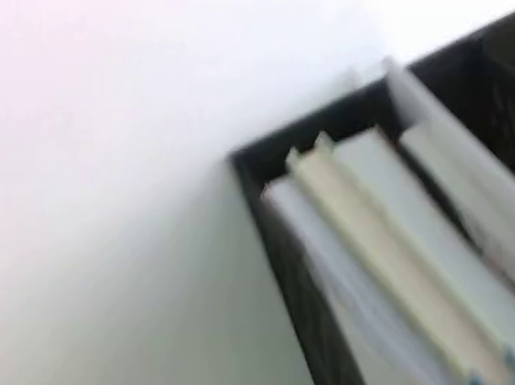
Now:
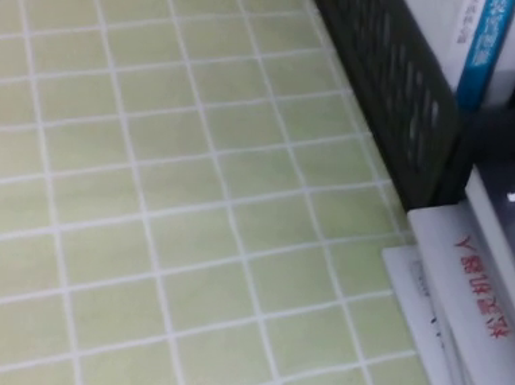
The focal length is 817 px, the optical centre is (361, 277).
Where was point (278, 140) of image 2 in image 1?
out of view
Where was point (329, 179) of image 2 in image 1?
out of view
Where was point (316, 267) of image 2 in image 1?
out of view
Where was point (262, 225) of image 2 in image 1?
out of view
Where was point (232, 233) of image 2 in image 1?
out of view
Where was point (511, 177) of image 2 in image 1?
out of view
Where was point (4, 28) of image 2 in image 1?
out of view
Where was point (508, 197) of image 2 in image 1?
out of view
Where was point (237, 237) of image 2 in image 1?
out of view
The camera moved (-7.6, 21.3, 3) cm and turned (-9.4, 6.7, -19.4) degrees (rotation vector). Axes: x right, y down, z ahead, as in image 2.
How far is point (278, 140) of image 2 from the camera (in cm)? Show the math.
Same point in image 1: out of view, so can't triangulate
Depth by eye ≈ 53.8 cm
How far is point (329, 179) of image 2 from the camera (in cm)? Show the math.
Same point in image 1: out of view, so can't triangulate
Depth by eye ≈ 52.6 cm
